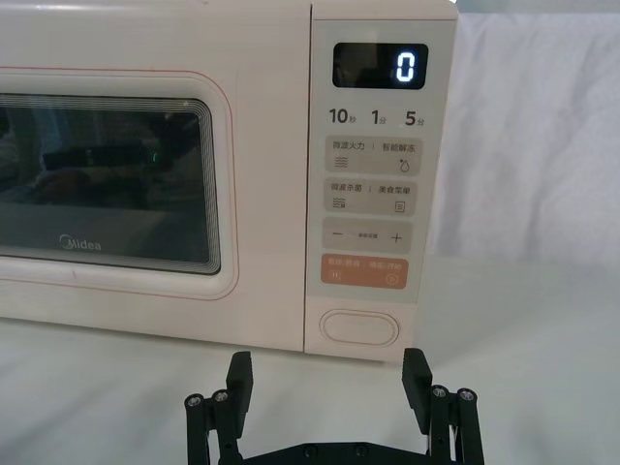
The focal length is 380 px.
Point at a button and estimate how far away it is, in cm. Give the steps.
Location: (352, 326)
Edges: (320, 323), (397, 331)
Span in pixels = sqrt((397 - 320)**2 + (331 - 323)**2) = 77 px
Real span ~ 5.7 cm
Depth = focal length * real span / span in pixels = 380 * 5.7 / 77 = 28.1 cm
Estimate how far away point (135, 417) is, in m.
0.251
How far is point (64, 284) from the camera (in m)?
0.309
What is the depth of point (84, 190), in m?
0.280
